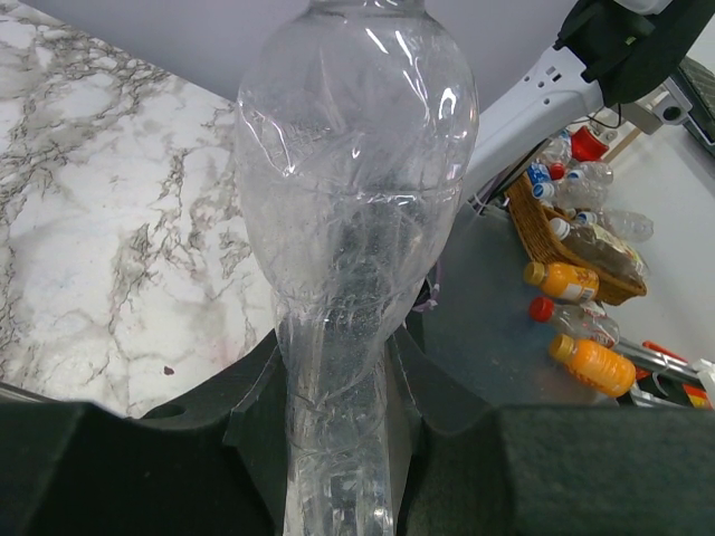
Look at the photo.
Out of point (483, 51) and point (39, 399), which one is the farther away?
point (483, 51)

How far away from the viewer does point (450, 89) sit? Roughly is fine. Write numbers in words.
ten centimetres

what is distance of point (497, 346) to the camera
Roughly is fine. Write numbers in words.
sixty-four centimetres

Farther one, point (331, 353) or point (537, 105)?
point (537, 105)

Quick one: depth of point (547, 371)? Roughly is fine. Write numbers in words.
sixty-six centimetres

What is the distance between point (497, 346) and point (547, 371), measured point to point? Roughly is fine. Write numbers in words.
ten centimetres

